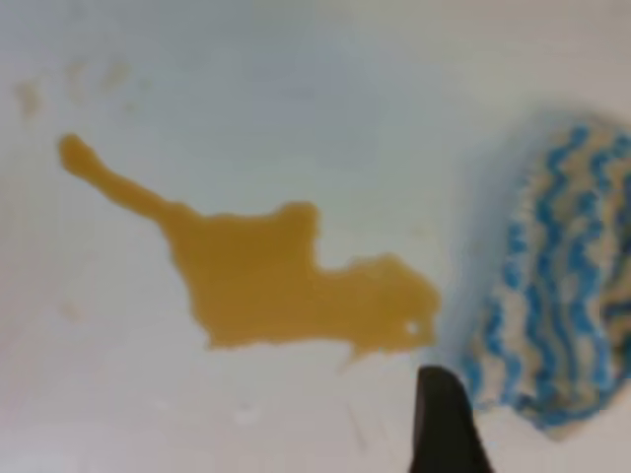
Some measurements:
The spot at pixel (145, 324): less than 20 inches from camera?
Yes.
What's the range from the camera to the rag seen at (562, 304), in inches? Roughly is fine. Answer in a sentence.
The camera is separated from the rag seen at (562, 304) by 9 inches.
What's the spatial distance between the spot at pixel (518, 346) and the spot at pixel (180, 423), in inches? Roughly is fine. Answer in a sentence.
The 3D distance between the spot at pixel (518, 346) and the spot at pixel (180, 423) comes to 5 inches.
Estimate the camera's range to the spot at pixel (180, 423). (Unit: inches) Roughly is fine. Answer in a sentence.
By my estimate, the spot at pixel (180, 423) is 10 inches from the camera.
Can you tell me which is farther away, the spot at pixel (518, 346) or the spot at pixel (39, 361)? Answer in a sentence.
As for the spot at pixel (518, 346) and the spot at pixel (39, 361), the farther away is the spot at pixel (39, 361).
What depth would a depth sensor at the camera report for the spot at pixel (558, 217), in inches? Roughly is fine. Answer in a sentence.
The spot at pixel (558, 217) is at a depth of 9 inches.
